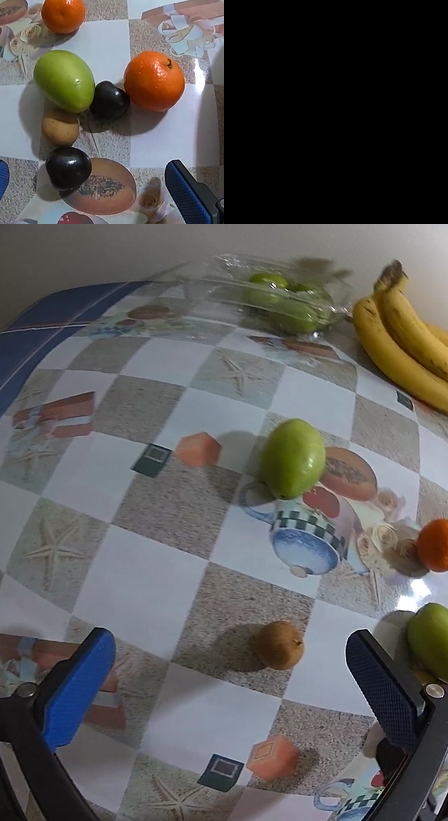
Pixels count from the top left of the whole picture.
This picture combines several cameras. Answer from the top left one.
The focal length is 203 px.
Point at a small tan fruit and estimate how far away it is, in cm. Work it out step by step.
Location: (61, 126)
Opposite edges: (42, 120), (79, 135)
Apparent size = √((79 − 42)² + (135 − 120)²) = 40 px
True size ≈ 2.6 cm
Depth = focal length × true size / apparent size = 203 × 2.6 / 40 = 13.2 cm
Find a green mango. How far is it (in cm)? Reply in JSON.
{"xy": [65, 81], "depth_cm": 11.6}
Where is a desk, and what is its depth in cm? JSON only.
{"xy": [152, 143], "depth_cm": 13.3}
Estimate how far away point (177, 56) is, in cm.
14.7
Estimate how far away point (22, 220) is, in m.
0.131
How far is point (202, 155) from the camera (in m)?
0.122
